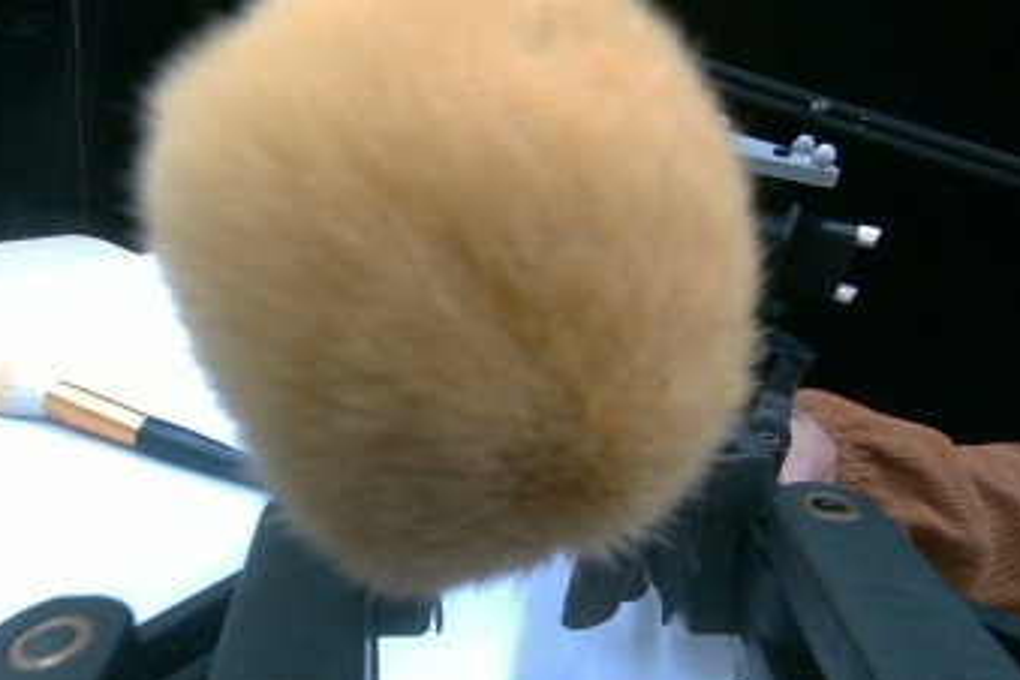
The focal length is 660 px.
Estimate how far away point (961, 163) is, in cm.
101.4
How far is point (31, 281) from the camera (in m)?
0.444
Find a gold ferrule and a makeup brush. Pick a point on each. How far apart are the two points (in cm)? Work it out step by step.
Gold ferrule: pixel (94, 413), depth: about 30.9 cm
Makeup brush: pixel (28, 392), depth: about 30.4 cm
Offset in the image plane: about 3.1 cm
Depth offset = 30.9 - 30.4 = 0.5 cm
Total distance = sqrt(offset in the image plane^2 + depth offset^2) = sqrt(3.1^2 + 0.5^2) = 3.1 cm
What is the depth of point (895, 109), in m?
1.033
